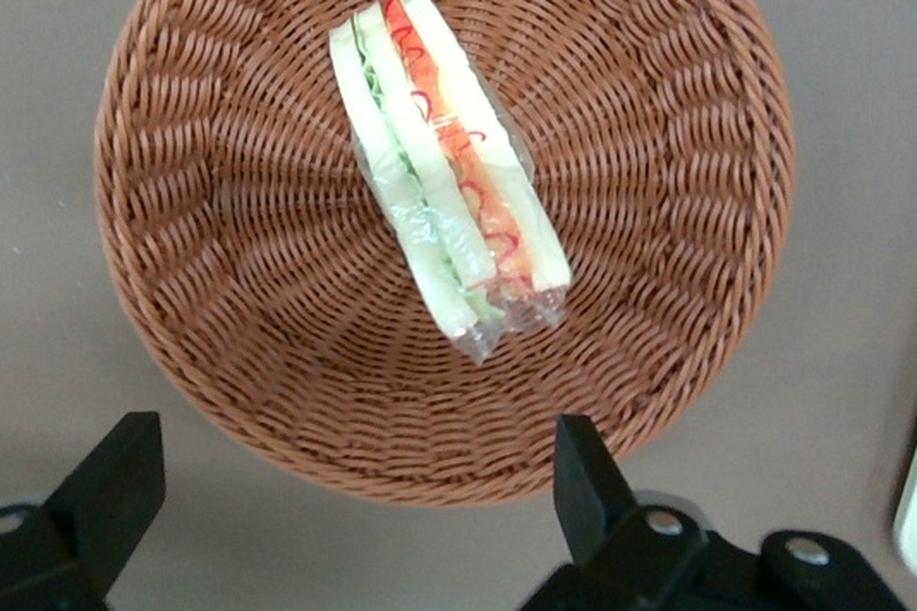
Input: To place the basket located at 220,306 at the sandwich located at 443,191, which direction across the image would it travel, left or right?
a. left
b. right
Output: b.
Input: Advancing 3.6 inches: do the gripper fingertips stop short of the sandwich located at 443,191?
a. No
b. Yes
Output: a.
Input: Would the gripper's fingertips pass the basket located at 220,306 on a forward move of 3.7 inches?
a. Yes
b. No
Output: b.
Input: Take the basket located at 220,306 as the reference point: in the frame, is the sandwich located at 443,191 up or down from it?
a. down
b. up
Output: b.
